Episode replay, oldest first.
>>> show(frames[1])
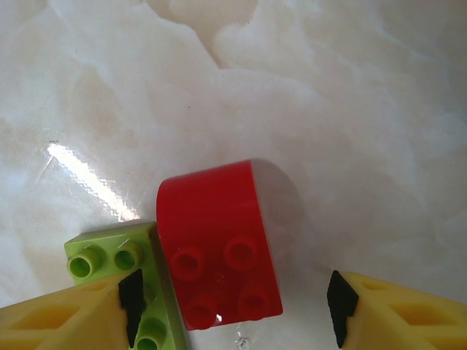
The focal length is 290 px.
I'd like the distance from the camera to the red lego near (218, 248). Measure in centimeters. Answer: ~8.6 centimeters.
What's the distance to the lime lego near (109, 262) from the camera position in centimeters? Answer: ~9.8 centimeters.
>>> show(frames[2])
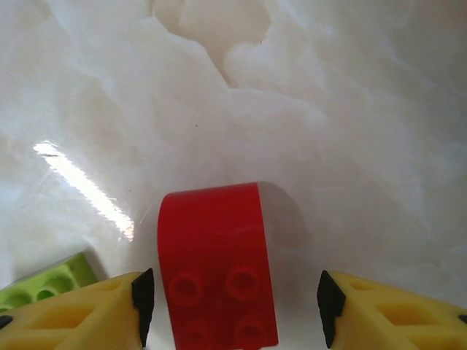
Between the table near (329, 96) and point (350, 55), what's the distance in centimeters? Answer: ~1.4 centimeters.
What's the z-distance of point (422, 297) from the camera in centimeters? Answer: ~7.1 centimeters.
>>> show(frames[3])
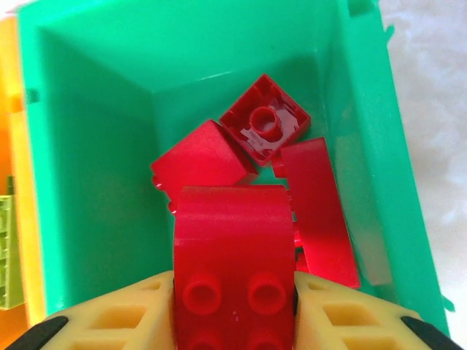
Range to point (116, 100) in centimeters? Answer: ~13.7 centimeters.
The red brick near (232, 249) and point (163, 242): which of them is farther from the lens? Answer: Point (163, 242).
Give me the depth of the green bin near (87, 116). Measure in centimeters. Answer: ~11.8 centimeters.
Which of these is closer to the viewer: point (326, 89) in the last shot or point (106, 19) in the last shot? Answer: Point (106, 19) in the last shot.
